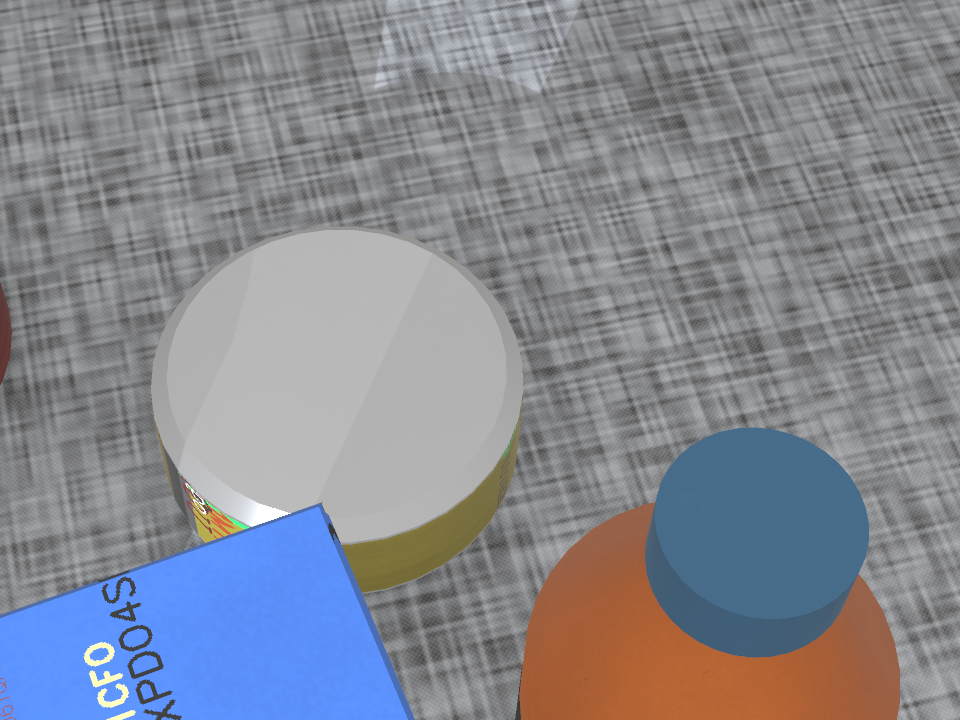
How far off is the surface at x=555, y=357 from the can seen at x=342, y=397? 7.0 centimeters.
camera to the surface at x=852, y=716 longer than camera to the can seen at x=342, y=397? True or false? False.
Range to the surface at x=108, y=606? 20.4 centimeters.
distance the surface at x=793, y=503 and the surface at x=682, y=662 3.0 centimeters.
